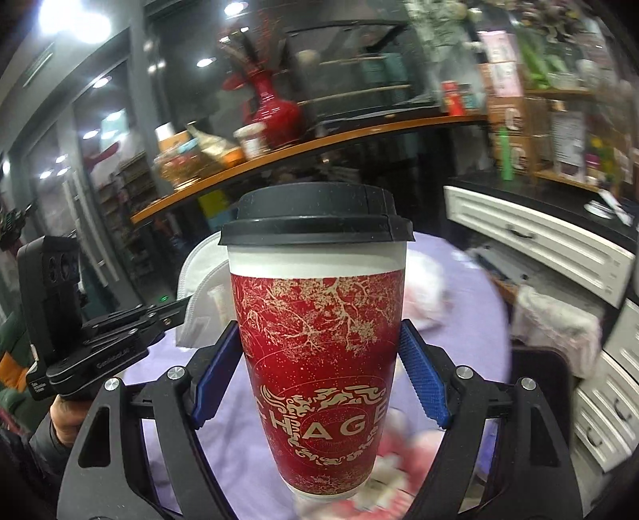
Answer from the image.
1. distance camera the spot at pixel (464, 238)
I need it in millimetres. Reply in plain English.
The camera is separated from the spot at pixel (464, 238) by 1041 mm.
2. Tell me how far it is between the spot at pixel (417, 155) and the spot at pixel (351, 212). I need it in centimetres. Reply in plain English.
In the real scene, the spot at pixel (417, 155) and the spot at pixel (351, 212) are separated by 170.5 cm, point to point.
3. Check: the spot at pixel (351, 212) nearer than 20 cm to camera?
yep
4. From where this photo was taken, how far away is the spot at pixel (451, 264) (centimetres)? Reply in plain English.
From where the picture was taken, the spot at pixel (451, 264) is about 42.3 cm away.
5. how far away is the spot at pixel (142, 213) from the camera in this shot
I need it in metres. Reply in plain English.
The spot at pixel (142, 213) is at a depth of 0.682 m.
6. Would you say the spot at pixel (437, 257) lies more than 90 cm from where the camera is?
nope
